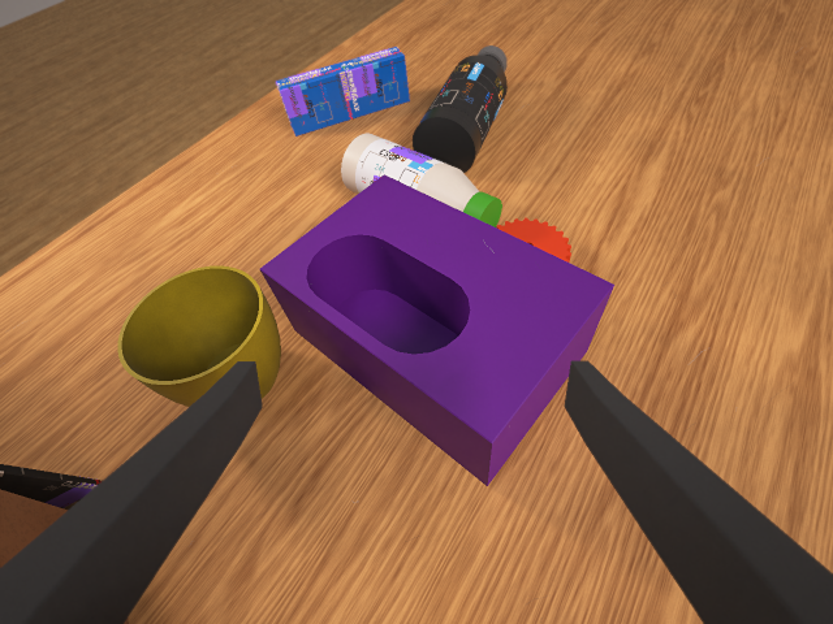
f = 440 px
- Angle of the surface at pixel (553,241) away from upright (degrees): 90 degrees
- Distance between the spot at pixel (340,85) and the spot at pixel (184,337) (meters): 0.271m
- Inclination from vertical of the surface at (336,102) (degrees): 0 degrees
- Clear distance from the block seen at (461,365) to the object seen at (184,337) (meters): 0.006m
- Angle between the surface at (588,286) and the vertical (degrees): 90 degrees
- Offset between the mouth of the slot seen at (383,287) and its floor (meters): 0.047m
